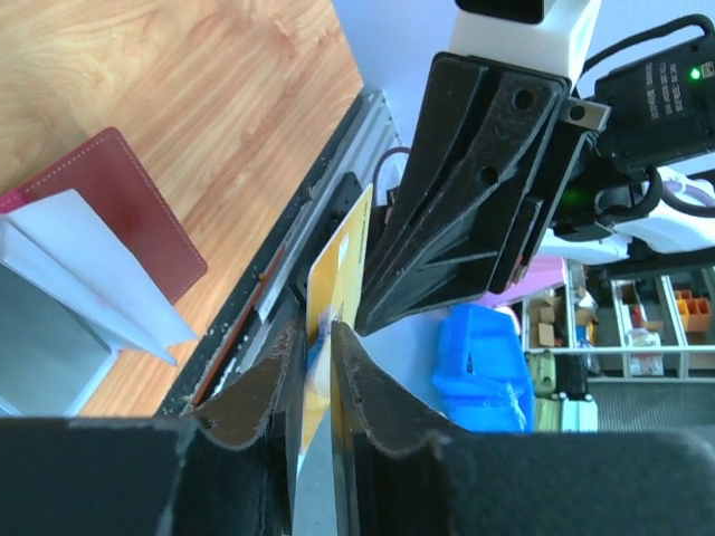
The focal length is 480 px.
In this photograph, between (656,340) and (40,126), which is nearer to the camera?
(40,126)

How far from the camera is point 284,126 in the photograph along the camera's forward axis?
0.465m

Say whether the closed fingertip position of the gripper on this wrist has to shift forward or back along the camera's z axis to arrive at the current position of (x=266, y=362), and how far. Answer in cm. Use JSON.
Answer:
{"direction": "back", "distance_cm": 4.5}

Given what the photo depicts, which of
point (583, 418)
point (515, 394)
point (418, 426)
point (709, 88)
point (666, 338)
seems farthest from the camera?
point (666, 338)

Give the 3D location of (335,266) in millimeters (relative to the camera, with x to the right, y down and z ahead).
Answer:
(-7, 0, 140)

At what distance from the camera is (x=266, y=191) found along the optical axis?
427 millimetres

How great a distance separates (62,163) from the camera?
22.8 cm

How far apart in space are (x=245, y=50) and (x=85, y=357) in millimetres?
302

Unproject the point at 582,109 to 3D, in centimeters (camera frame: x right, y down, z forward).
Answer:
(9.1, -6.4, 20.3)

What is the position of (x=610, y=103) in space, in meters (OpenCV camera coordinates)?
(0.130, -0.085, 0.258)

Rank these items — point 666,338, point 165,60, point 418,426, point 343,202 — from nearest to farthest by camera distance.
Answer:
point 418,426
point 165,60
point 343,202
point 666,338

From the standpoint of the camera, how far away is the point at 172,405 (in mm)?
310

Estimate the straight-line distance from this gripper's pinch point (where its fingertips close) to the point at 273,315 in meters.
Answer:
0.276

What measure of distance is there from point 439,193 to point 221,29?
0.295m

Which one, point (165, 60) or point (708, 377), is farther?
point (708, 377)

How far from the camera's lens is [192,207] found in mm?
340

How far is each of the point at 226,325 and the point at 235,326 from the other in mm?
11

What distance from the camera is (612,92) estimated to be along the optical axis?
0.258 m

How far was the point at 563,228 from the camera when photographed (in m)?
0.335

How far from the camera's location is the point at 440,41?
0.654m

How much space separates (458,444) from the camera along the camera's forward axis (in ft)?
0.107

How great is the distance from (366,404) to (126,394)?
241mm

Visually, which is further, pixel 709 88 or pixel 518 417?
pixel 518 417

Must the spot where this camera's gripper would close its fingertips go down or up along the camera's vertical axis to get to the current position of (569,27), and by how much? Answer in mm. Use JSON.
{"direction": "up", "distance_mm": 115}

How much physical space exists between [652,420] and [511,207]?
485.0cm

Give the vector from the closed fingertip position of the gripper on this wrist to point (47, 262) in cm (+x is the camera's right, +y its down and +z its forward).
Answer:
(-11.6, -2.1, 4.1)

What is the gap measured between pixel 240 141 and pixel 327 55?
233 mm
